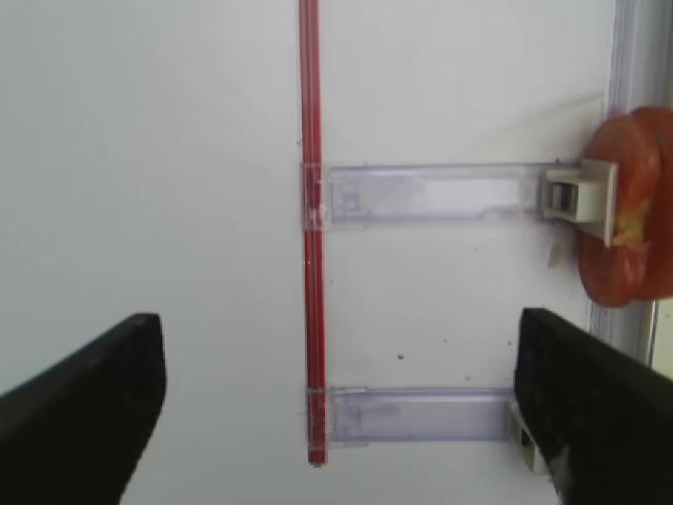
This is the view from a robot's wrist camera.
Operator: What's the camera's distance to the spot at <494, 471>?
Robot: 32.7 centimetres
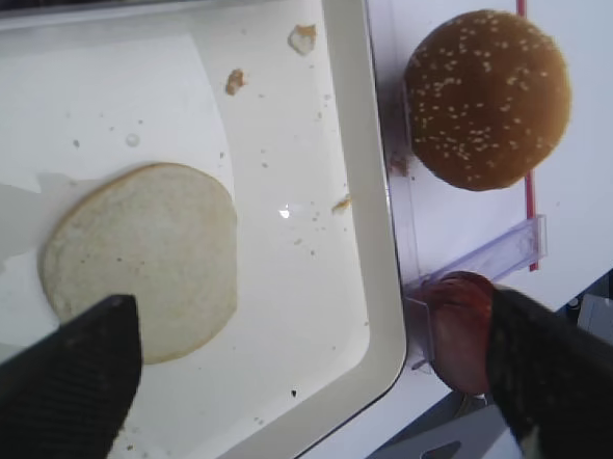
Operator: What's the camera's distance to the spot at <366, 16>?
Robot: 25.9 centimetres
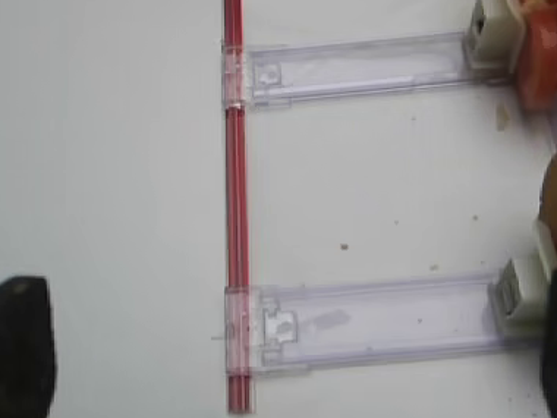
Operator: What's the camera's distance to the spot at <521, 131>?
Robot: 36.3 centimetres
